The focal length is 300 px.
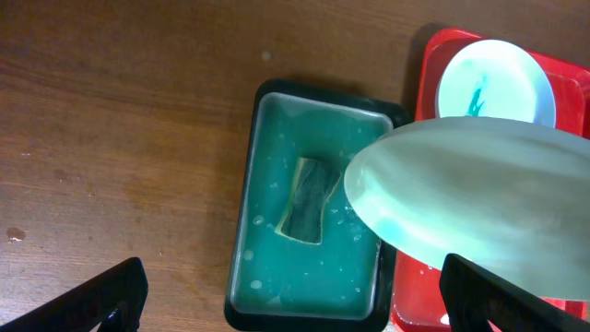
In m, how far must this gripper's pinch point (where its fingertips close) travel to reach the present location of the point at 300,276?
0.27

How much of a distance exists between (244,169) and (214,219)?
6.6 cm

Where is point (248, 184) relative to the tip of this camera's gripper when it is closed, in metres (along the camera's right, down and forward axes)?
(-0.055, -0.013, 0.251)

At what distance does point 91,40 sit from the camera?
0.33 m

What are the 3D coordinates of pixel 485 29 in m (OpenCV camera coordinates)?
(0.279, -0.202, 0.438)

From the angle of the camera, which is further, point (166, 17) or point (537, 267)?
point (166, 17)

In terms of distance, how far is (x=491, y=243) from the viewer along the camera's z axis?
0.708ft

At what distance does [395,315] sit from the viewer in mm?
374

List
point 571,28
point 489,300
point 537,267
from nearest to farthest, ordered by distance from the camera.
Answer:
point 489,300
point 537,267
point 571,28

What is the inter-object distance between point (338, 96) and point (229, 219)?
0.638 feet

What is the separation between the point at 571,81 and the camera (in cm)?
45.8

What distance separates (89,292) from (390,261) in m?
0.34

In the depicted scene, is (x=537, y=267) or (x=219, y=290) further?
(x=219, y=290)

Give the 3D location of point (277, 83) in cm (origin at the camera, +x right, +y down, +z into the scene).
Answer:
(-2.3, -9.7, 34.8)

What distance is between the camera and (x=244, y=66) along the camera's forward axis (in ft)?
1.18

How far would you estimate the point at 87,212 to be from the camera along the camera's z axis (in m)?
0.32

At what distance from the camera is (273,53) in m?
0.37

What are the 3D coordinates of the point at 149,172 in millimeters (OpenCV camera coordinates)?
(-163, 7, 331)

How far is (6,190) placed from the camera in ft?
0.99

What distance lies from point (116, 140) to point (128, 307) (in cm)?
29.1

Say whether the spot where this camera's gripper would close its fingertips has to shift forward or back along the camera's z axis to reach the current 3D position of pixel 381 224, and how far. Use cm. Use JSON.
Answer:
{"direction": "forward", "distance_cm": 15.6}

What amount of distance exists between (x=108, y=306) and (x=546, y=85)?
0.56 metres

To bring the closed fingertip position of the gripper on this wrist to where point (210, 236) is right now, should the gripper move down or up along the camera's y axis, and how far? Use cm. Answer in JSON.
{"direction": "down", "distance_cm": 4.6}

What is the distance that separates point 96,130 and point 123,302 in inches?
11.95

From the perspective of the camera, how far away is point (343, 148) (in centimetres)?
37.2

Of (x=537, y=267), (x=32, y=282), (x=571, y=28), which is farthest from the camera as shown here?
(x=571, y=28)

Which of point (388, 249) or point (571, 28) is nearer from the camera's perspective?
point (388, 249)
